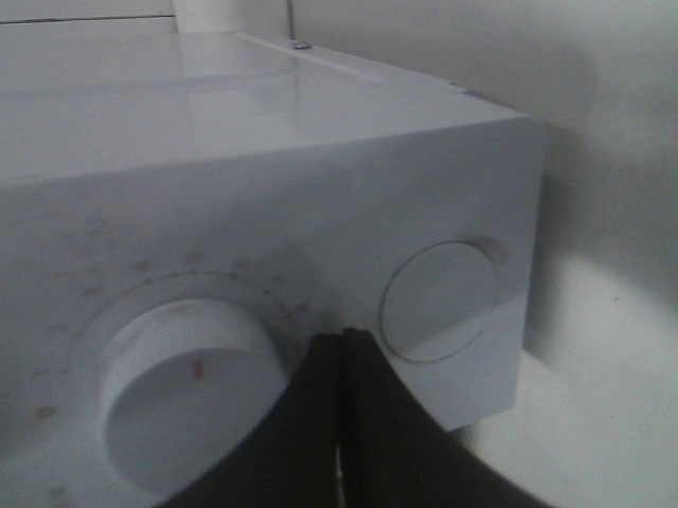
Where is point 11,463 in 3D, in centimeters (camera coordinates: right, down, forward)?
(-6.7, 4.7, 10.9)

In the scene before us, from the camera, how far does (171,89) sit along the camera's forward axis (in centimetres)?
16.7

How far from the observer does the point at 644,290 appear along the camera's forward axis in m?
0.132

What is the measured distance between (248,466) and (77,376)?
0.056m

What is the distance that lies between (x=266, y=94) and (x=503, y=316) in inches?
3.73

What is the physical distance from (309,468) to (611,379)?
11.3 centimetres

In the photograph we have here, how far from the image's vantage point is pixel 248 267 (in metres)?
0.111

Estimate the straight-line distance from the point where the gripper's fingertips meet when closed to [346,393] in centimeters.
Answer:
2.3

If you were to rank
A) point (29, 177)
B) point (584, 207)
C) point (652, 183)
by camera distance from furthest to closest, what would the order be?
point (584, 207) > point (652, 183) > point (29, 177)

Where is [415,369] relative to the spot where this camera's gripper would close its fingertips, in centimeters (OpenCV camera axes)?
(2.0, 0.5, 2.2)

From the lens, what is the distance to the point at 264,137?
115 millimetres

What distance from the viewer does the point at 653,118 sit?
0.120 meters

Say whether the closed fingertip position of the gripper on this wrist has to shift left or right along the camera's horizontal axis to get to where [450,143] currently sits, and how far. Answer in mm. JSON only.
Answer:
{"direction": "right", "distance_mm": 25}

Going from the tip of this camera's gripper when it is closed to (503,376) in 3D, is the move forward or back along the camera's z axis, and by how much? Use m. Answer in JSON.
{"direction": "forward", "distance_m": 0.037}

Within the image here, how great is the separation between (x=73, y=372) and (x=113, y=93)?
0.294ft

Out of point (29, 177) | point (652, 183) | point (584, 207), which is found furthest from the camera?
point (584, 207)

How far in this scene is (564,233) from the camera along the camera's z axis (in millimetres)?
153

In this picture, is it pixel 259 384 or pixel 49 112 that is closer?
pixel 259 384

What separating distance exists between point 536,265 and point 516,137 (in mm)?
55

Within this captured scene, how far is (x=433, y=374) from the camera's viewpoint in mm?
145

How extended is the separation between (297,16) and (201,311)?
0.273 metres

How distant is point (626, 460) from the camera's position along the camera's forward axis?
0.484ft

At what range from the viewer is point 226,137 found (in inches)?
4.53

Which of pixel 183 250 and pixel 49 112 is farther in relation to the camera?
pixel 49 112

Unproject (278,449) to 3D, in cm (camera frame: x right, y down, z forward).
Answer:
(-0.8, 2.9, 7.2)

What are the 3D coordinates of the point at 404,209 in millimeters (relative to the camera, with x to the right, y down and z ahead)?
(15, -6, 121)
